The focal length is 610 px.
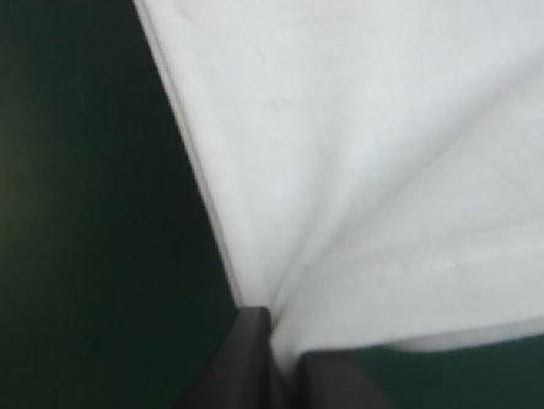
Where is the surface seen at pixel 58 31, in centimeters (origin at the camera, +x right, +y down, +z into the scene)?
(-6.3, -5.1, 18.0)

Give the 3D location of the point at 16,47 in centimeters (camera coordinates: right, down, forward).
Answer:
(-7.5, -4.6, 18.0)

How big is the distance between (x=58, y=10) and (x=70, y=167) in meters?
0.05

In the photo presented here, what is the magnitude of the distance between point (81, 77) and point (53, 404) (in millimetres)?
109

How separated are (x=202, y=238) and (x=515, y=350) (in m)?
0.12

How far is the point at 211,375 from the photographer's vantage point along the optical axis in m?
0.09

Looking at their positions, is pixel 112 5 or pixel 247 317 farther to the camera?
pixel 112 5

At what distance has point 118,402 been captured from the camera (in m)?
0.21

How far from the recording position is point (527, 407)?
230mm

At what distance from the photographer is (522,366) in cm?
22.6

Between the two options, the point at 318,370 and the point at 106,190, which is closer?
the point at 318,370

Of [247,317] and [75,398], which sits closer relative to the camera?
[247,317]

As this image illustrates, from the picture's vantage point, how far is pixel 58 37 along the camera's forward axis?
0.590 ft

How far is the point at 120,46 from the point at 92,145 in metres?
0.03

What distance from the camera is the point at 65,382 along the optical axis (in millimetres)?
206

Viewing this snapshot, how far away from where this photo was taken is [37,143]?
0.613 feet

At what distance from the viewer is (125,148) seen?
19.0cm
